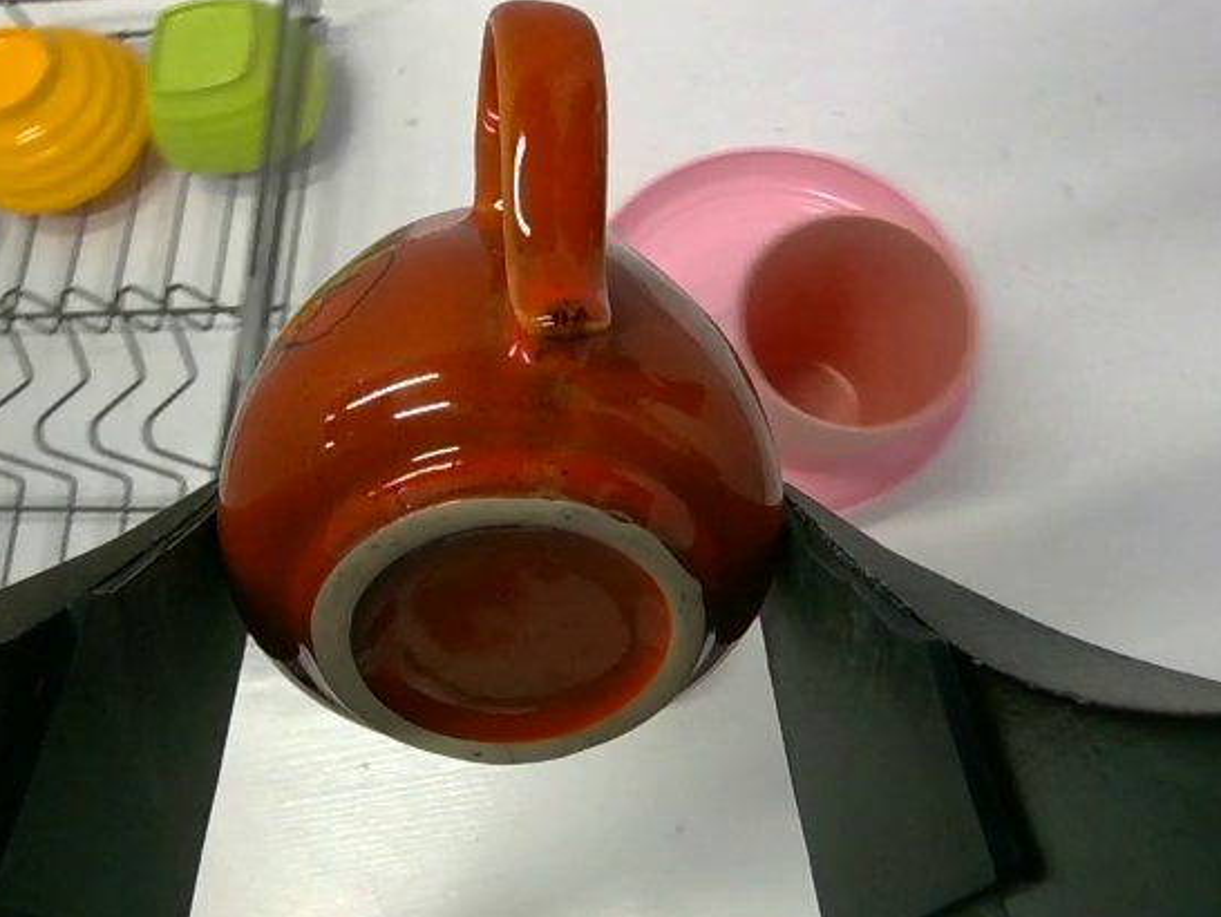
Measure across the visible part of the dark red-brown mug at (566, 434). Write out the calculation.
Real size ≈ 7.1 cm
Endpoints: (331, 279), (769, 569)
Size in the image = √((769 - 331)² + (569 - 279)²) = 525 px
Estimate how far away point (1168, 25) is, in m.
0.488
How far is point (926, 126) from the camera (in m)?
0.486
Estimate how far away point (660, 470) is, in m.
0.103
